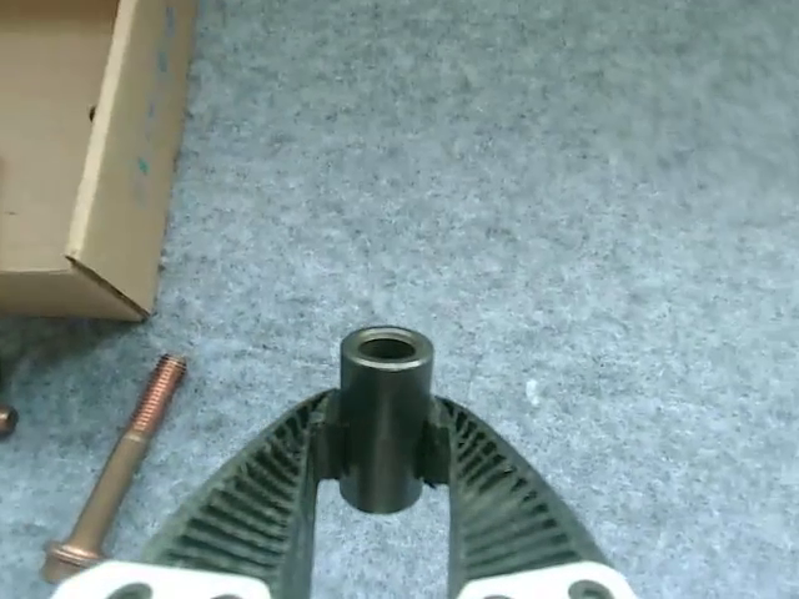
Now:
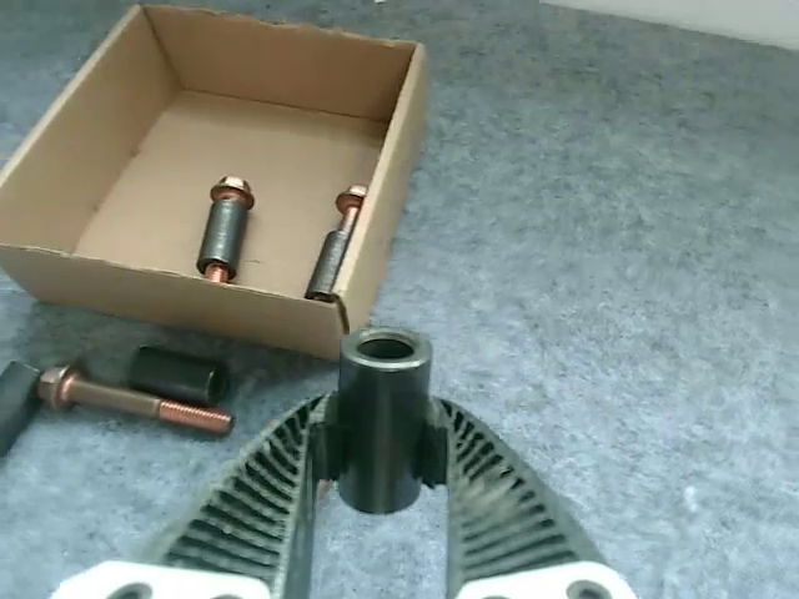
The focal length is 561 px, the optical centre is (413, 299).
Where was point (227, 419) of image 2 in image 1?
[5, 414]
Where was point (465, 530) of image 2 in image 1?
on the gripper
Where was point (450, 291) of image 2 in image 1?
[254, 208]
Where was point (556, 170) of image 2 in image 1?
[366, 33]
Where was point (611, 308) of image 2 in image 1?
[440, 196]
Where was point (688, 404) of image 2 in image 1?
[527, 291]
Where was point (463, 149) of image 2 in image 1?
[253, 21]
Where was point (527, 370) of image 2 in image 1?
[351, 285]
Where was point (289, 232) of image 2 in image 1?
[44, 167]
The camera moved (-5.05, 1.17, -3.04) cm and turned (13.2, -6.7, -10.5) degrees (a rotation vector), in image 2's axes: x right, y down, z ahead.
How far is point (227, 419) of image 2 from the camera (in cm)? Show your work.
Same point in image 1: (5, 414)
Lens distortion: small
Without the rotation = (5, 414) rotated by (-13.2, 6.7, 10.5) degrees = (53, 470)
Parallax in x = 53 - 227 = -174 px
Pixels from centre = 53 - 413 = -360 px
Depth = (focal length * move right - pixels from centre * move ahead) / parallax = (561 * (-5.05) - (-360) * (-3.04)) / (-174) = (-2833.05 - 1094.4) / (-174) = -3927.45 / (-174) = 22.6 cm
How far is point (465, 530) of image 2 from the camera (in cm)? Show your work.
Same point in image 1: it moves with the camera, so can't triangulate
Estimated depth ~ 8.5 cm
